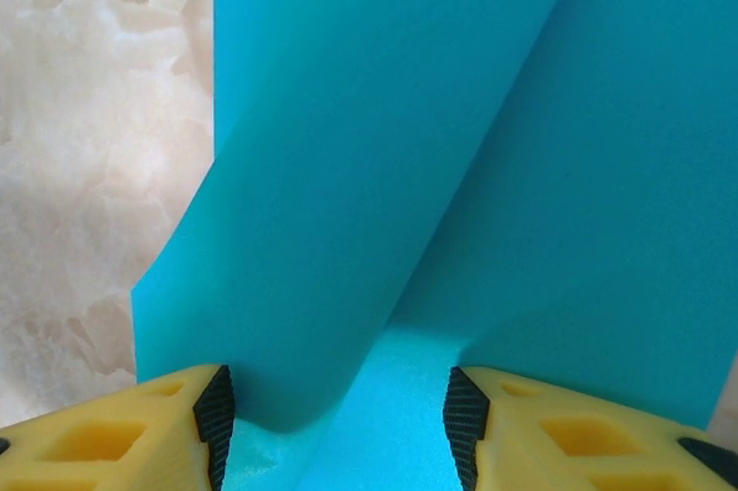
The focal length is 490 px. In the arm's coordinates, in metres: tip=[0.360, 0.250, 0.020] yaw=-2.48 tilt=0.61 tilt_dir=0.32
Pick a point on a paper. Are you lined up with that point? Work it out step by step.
Paper: pixel (354, 212)
Where the gripper would land, going straight down: (344, 387)
Error right in the image: about 0.001 m
Error up in the image: about 0.034 m
Image right, in the arm's axes = (cos(yaw), sin(yaw)) = (cos(-2.48), sin(-2.48)) = (-0.789, -0.614)
Image up, in the arm's axes = (-sin(yaw), cos(yaw)) = (0.614, -0.789)
Move = error right * image right + error up * image up = 0.001 * (-0.789, -0.614) + 0.034 * (0.614, -0.789) = (0.020, -0.027) m
New position = tip + move = (0.360, 0.250) + (0.020, -0.027) = (0.380, 0.223) m
Distance to move = sqrt(0.020^2 + (-0.027)^2) = 0.034 m
Lined up (within 0.02 m)? 0.034 >= 0.02, so no
